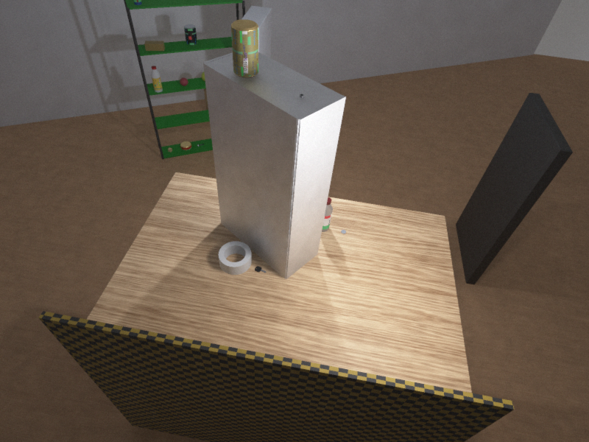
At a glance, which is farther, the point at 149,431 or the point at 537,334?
the point at 537,334

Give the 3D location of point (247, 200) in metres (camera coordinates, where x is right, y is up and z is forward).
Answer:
(-0.156, 0.069, 1.239)

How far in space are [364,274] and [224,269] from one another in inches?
19.81

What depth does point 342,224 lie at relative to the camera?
1.534 meters

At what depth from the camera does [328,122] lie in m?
0.959

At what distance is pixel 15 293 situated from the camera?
2109 mm

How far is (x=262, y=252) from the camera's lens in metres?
1.356

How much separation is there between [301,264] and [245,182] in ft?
1.229

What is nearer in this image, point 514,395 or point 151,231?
point 151,231

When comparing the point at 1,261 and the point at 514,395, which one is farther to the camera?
the point at 1,261

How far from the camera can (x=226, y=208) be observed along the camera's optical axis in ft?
4.557

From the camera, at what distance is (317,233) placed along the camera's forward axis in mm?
1310

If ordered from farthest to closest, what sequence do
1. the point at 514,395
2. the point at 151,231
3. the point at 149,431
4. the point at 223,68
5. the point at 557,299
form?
1. the point at 557,299
2. the point at 514,395
3. the point at 149,431
4. the point at 151,231
5. the point at 223,68

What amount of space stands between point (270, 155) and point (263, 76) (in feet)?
0.669

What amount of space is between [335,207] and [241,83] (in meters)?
0.765

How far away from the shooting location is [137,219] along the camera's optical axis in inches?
100.17

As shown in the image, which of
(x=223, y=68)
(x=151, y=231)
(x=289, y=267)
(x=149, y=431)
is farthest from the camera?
(x=149, y=431)

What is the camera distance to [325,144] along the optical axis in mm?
1005

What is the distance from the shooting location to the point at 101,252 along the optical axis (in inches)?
92.10

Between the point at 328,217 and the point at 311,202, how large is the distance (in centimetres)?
31.6

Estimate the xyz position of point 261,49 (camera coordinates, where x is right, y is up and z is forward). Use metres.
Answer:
(-0.201, 1.050, 2.312)

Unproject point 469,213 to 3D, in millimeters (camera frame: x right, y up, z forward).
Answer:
(1155, 51, 2490)

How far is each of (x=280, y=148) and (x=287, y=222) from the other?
0.248 meters
